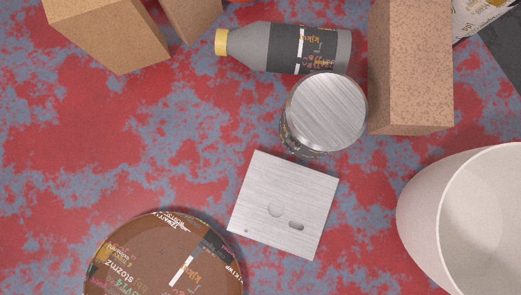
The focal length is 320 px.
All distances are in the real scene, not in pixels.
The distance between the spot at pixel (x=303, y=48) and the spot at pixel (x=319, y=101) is 91 mm.
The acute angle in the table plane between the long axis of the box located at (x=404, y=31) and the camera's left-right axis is 88°.
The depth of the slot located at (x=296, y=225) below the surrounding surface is 11 mm.
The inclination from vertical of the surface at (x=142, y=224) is 59°.
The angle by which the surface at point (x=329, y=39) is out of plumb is 81°.
